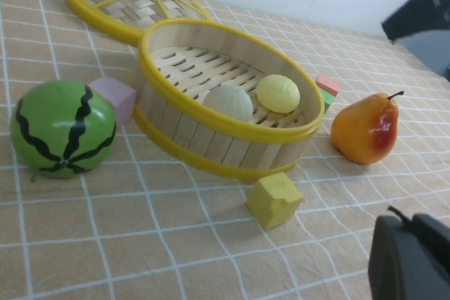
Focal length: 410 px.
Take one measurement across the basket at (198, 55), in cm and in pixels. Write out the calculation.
Actual size ≈ 19.0 cm
Edges: (138, 63), (309, 139)
Size in the image = √((309 - 138)² + (139 - 63)²) = 187 px
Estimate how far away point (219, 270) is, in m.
0.324
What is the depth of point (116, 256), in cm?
29.9
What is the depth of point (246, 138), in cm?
38.9
